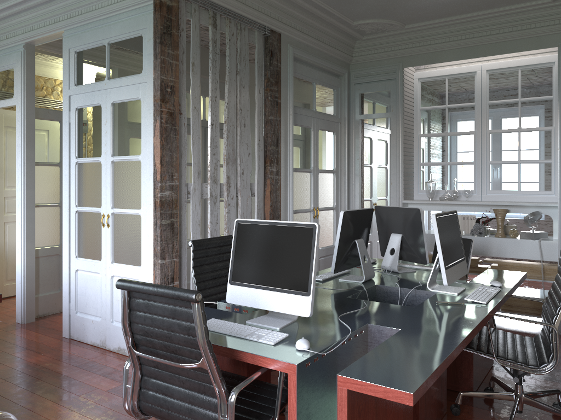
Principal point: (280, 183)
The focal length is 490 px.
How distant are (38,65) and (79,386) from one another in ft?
14.6

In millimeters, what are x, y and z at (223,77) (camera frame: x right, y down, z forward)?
(-711, -1307, 6026)

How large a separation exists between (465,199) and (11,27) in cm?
499

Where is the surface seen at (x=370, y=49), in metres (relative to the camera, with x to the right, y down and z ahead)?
(1.01, -1.50, 5.45)

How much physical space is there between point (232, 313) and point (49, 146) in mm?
3607

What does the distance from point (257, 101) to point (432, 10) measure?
1.86 m

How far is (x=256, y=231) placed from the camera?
7.76 ft

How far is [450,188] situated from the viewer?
17.6 feet

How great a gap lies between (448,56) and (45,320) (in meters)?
4.94

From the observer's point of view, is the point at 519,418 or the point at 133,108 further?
the point at 133,108

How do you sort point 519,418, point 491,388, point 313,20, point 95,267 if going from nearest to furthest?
1. point 519,418
2. point 491,388
3. point 95,267
4. point 313,20

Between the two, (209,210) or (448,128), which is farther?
(448,128)

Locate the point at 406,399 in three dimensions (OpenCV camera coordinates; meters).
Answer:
(0.40, 0.69, 1.54)

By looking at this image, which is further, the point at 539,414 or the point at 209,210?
the point at 209,210

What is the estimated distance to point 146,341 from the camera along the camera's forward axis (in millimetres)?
1897

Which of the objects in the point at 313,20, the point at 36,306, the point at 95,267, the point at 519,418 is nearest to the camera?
the point at 519,418

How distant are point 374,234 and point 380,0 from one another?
3.13 m

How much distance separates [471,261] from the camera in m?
4.91

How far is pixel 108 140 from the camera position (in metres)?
4.03

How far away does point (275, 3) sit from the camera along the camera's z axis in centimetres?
421

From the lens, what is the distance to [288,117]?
15.0ft

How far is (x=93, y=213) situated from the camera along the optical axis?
13.7 feet

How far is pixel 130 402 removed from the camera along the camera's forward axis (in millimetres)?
1977
